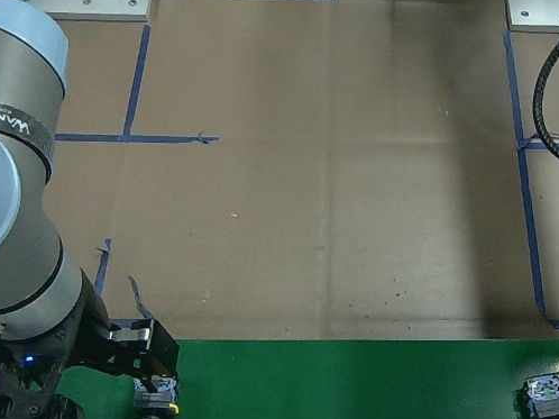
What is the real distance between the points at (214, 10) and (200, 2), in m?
0.029
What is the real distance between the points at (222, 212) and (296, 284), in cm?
12.7
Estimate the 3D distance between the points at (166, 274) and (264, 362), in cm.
19.0
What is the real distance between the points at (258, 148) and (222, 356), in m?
0.297
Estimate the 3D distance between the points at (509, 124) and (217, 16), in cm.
42.0
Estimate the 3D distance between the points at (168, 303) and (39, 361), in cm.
32.9
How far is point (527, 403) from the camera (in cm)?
74.3
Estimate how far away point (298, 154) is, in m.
0.956
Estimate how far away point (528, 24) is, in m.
1.077
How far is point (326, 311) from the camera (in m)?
0.860
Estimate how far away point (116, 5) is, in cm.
104.9
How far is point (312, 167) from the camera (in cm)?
95.0
